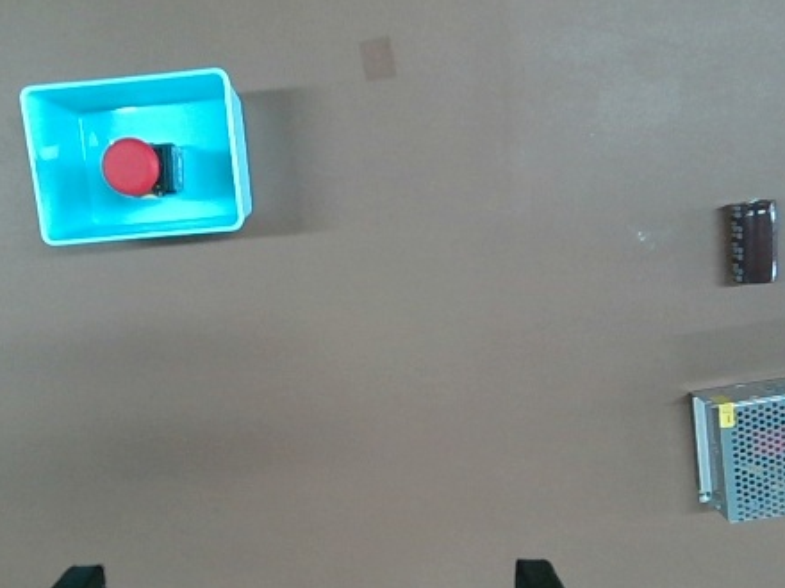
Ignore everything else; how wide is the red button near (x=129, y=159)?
About 0.04 meters.
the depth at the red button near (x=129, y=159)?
About 0.47 meters.
